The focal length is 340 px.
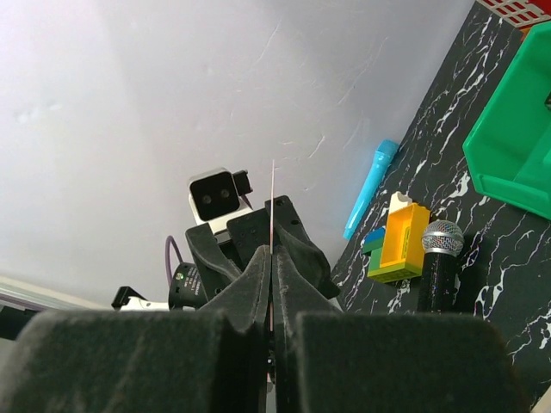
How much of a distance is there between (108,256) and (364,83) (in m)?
0.690

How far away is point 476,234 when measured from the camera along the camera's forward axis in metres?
0.425

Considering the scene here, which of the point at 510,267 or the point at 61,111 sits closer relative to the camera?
the point at 510,267

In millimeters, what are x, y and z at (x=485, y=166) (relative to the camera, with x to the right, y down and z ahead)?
(245, -51, 390)

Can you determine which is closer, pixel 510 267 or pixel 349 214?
pixel 510 267

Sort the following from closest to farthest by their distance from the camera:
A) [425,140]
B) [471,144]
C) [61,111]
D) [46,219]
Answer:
[471,144]
[425,140]
[61,111]
[46,219]

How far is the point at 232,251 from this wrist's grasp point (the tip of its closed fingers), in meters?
0.140

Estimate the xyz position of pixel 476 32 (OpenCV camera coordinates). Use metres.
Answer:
(0.358, -0.317, 0.595)

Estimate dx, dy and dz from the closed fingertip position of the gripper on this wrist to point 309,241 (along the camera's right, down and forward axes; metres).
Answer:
(0.025, 0.002, 0.090)

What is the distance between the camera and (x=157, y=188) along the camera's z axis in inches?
29.11

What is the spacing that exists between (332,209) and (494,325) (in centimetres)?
45.9

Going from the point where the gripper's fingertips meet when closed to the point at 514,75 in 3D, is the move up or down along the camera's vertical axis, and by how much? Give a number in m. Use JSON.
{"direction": "up", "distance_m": 0.166}

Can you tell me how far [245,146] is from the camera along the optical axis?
72.7 centimetres

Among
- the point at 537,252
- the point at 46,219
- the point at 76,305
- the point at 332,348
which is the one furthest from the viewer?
the point at 76,305

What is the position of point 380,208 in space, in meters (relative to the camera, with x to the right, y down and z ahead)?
(0.210, -0.003, 0.676)

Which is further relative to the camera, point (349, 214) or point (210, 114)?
point (349, 214)

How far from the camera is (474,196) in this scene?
452 millimetres

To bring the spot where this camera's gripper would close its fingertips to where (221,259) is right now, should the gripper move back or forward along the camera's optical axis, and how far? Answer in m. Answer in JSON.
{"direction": "forward", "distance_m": 0.107}

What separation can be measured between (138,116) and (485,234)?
2.126 ft

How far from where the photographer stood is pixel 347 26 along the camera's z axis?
66.8 cm

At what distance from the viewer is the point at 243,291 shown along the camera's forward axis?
0.303 ft

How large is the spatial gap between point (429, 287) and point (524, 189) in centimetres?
15.7

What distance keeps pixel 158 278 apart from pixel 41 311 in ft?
0.877

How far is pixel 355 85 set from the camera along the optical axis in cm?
70.5

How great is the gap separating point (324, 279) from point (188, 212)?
1.953ft

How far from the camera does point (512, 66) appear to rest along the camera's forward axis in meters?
0.364

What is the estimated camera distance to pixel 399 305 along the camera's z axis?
1.684 ft
